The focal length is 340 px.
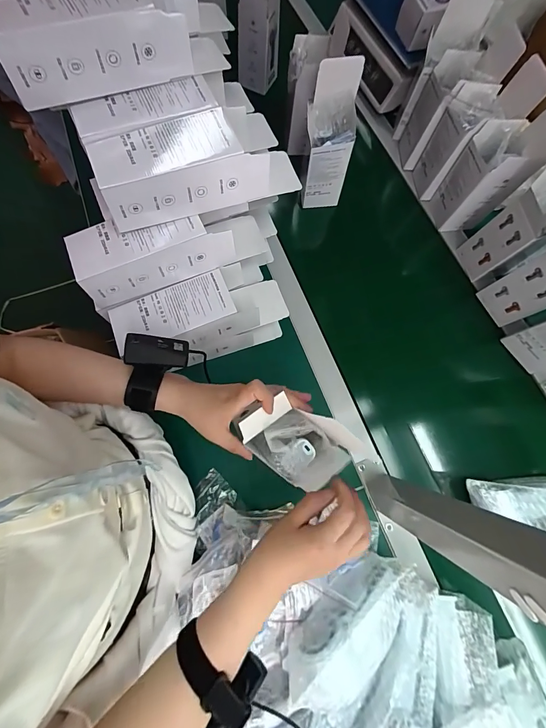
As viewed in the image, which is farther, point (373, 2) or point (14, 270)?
point (14, 270)

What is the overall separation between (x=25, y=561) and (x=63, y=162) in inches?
58.43

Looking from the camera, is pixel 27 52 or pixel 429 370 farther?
pixel 429 370

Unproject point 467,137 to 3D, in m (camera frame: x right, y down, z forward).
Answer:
(0.316, -0.376, 0.489)

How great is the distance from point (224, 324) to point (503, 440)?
0.620 metres

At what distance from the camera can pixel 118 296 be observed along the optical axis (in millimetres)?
422

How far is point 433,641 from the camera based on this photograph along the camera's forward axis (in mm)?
485

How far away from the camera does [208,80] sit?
359mm

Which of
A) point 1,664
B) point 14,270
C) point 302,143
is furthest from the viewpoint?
point 14,270

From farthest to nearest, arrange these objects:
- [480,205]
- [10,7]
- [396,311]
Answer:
[396,311]
[480,205]
[10,7]

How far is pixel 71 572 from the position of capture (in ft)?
0.799

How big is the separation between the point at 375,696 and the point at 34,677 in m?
0.405

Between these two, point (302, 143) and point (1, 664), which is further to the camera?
point (302, 143)

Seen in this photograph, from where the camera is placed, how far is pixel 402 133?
0.638 meters

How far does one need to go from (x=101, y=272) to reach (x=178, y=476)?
10.49 inches

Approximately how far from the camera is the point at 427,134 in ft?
1.842

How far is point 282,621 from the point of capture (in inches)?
18.79

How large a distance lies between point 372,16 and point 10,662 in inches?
41.51

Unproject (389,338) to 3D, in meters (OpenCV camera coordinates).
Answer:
(0.394, -0.118, 1.156)

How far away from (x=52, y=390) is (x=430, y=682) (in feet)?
1.763

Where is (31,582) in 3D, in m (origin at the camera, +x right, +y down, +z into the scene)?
(-0.140, 0.118, 0.217)

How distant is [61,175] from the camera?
1468 mm

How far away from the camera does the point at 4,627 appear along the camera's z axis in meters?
0.200
